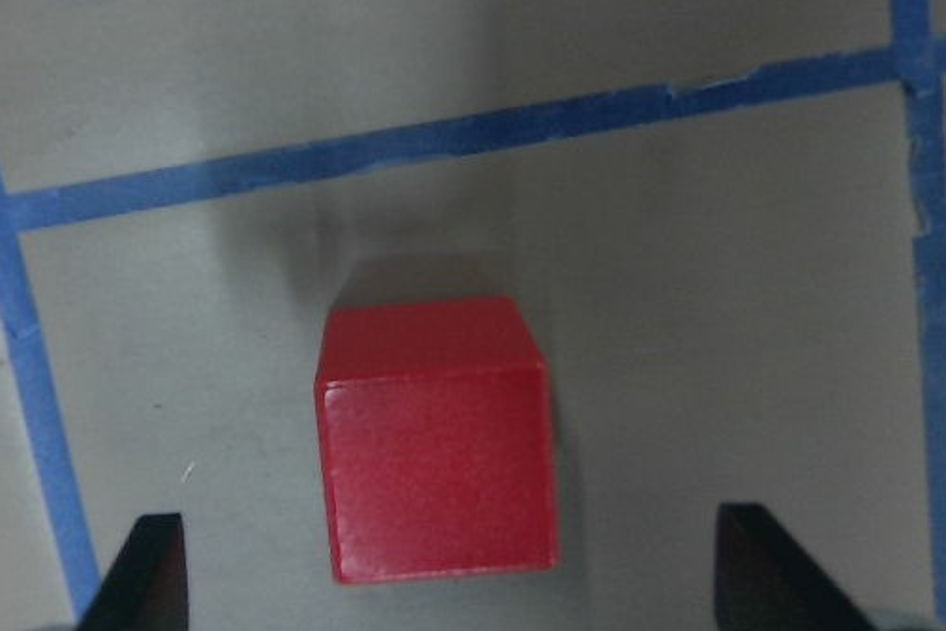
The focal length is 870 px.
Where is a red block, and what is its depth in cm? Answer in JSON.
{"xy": [432, 395], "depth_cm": 16.1}
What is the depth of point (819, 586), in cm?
11.6
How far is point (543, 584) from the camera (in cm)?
22.5
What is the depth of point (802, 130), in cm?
20.3
